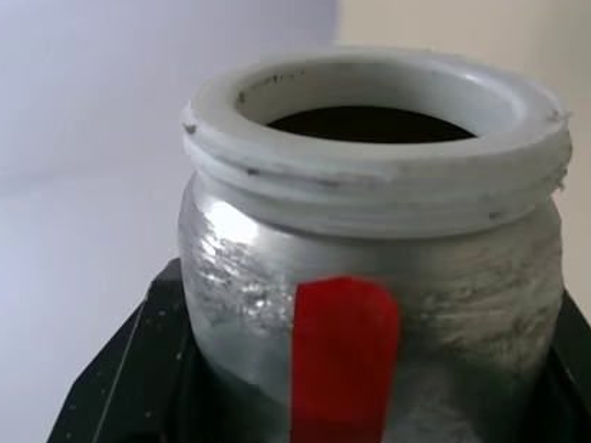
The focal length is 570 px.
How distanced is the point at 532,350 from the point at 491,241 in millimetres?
15

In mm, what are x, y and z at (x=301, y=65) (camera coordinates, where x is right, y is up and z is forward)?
(1, 19, 70)

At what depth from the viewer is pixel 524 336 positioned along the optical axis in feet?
0.194

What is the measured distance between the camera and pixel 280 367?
6.0cm

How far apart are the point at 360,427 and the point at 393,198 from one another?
0.026m

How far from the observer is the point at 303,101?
7.2 cm

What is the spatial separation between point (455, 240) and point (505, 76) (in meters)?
0.025

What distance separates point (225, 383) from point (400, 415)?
0.067 feet

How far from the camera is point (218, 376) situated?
0.219 feet

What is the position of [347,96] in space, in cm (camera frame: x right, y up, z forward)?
(0.7, 1.6, 7.3)

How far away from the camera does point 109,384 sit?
0.063 metres

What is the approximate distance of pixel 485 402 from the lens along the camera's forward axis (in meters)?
0.061

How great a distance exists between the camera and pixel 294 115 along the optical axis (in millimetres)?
73

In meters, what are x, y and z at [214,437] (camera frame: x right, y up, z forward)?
(-0.011, -0.028, 0.074)

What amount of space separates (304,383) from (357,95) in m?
0.036

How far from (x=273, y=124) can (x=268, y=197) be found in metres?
0.019

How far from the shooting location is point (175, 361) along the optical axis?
6.4 centimetres

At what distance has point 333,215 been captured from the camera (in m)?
0.054
